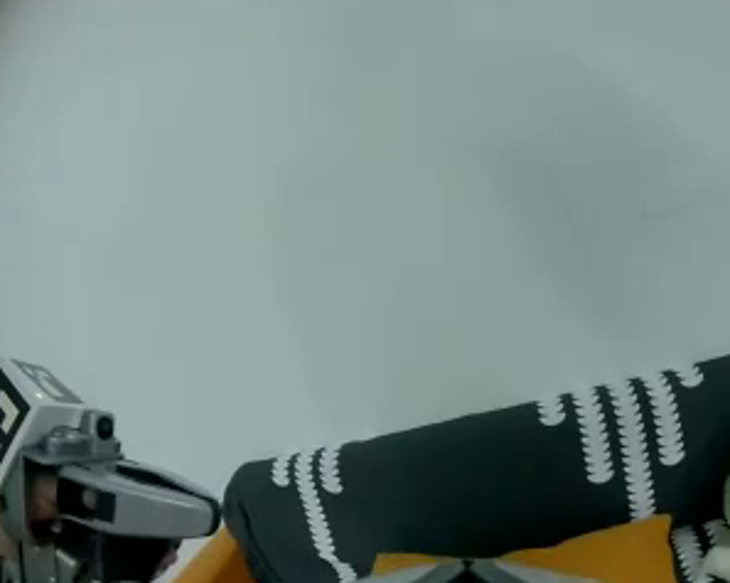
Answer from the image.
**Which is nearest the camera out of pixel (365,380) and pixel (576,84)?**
Pixel (576,84).

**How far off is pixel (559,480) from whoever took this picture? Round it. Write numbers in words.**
Fifty-four centimetres.

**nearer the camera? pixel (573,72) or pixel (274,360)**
Pixel (573,72).

